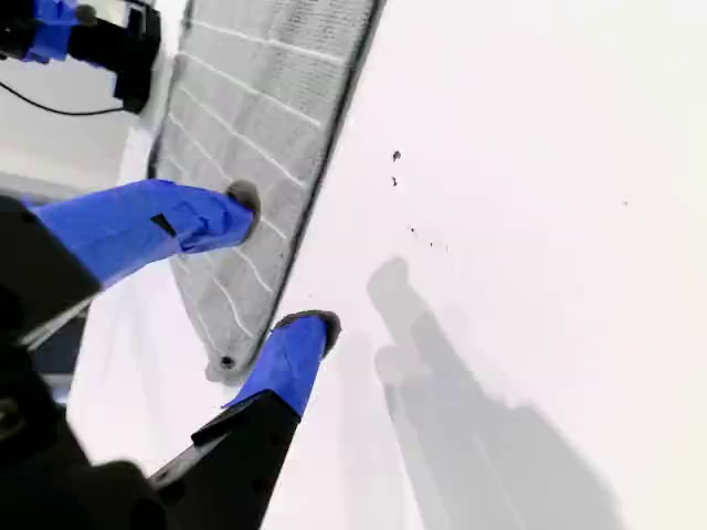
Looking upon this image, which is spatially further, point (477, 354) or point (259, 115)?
point (259, 115)

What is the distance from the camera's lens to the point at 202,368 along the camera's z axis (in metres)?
0.283

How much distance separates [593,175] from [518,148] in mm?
22

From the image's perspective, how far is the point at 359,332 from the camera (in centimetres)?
16.8

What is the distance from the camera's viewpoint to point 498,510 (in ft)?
0.381

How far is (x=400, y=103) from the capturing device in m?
0.170

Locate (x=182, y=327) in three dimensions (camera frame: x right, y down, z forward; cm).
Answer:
(-11.3, 4.1, 32.3)

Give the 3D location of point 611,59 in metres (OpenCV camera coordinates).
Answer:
(0.056, -0.045, 0.110)

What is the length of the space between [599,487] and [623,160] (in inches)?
2.61

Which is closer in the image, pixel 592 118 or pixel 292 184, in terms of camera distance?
pixel 592 118

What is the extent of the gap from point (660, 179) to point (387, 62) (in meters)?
0.110

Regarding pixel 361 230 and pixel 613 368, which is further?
pixel 361 230

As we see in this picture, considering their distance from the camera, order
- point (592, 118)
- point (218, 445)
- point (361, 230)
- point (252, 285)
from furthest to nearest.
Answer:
point (252, 285) > point (361, 230) > point (592, 118) > point (218, 445)

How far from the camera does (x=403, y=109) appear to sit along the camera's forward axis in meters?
0.167

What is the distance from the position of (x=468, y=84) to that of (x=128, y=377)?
0.386m

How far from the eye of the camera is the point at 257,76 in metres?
0.282

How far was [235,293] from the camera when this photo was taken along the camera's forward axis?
256 millimetres

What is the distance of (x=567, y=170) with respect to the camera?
0.376 feet

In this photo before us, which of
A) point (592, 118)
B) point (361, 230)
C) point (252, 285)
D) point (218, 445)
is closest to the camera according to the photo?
point (218, 445)

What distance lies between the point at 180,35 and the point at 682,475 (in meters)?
0.513

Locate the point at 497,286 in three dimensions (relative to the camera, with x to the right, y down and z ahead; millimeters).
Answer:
(35, 6, 125)

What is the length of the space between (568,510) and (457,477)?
30 millimetres

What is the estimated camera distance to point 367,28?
195 mm
